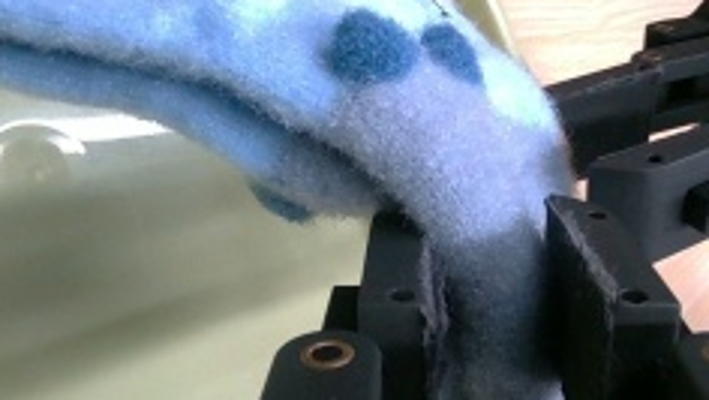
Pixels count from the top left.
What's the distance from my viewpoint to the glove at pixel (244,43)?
8.5 centimeters
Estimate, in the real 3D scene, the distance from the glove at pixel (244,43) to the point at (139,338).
12.6 centimeters
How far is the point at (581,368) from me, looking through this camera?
7.9 centimeters
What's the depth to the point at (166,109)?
9.1 centimeters
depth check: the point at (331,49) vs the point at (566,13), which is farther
The point at (566,13)
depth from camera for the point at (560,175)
11.4 centimeters
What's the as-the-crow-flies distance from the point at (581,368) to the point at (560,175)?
4.4 centimeters
